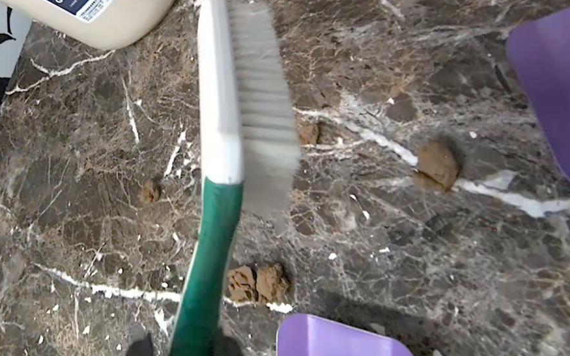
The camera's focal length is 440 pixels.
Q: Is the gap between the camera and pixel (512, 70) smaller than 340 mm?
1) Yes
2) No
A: 1) Yes
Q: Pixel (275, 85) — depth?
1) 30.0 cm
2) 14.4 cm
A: 2) 14.4 cm
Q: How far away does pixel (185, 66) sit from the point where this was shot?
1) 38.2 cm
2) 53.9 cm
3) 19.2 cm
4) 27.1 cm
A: 1) 38.2 cm
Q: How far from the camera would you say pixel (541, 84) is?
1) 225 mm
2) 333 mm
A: 1) 225 mm
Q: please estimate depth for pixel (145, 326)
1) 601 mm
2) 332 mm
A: 2) 332 mm
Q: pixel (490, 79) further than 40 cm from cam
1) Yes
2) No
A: 2) No
